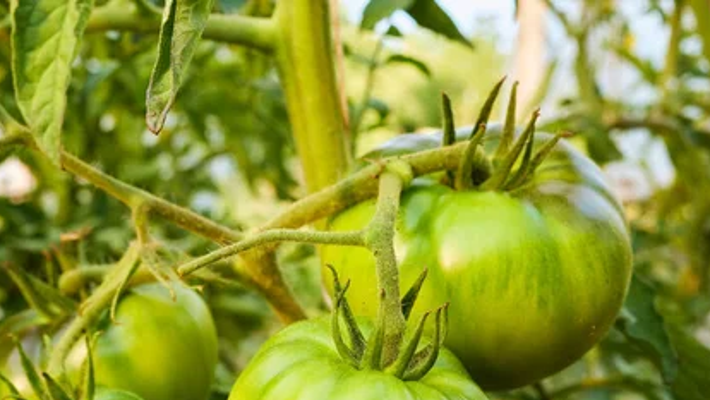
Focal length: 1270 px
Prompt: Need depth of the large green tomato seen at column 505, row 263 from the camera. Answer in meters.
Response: about 0.346 meters

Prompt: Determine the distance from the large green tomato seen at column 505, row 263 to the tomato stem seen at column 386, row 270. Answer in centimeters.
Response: about 5.2 centimeters

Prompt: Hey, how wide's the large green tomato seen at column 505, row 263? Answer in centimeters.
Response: about 8.5 centimeters

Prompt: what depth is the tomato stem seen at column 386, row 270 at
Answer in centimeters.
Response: about 30.9 centimeters

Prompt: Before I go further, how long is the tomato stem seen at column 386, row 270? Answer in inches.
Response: about 1.9 inches

